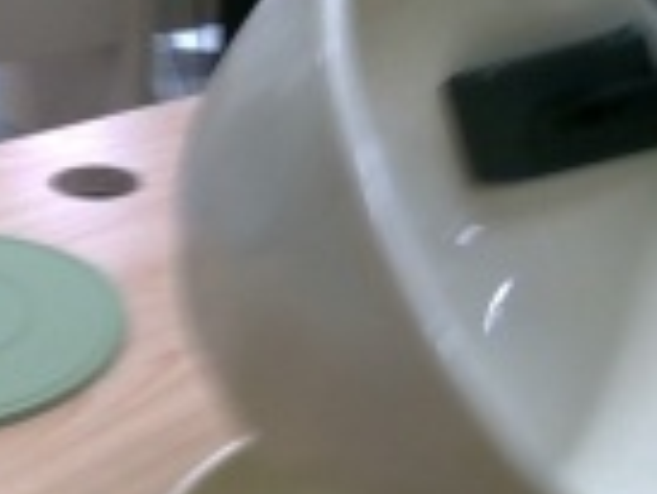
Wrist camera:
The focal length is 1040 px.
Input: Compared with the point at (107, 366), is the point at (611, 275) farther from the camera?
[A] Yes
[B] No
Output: [B] No
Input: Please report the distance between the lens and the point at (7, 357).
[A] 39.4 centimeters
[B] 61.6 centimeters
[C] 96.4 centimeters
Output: [A] 39.4 centimeters
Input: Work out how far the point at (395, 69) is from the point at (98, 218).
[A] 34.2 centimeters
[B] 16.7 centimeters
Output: [A] 34.2 centimeters
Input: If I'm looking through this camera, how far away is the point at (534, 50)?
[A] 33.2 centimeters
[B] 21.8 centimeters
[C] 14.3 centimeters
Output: [B] 21.8 centimeters
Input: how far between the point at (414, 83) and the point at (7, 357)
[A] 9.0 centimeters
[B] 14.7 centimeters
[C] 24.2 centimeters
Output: [C] 24.2 centimeters
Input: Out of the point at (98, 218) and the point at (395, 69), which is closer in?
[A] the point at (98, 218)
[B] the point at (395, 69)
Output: [B] the point at (395, 69)
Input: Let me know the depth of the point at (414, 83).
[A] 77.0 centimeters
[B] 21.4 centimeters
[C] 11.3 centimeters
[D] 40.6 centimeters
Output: [B] 21.4 centimeters
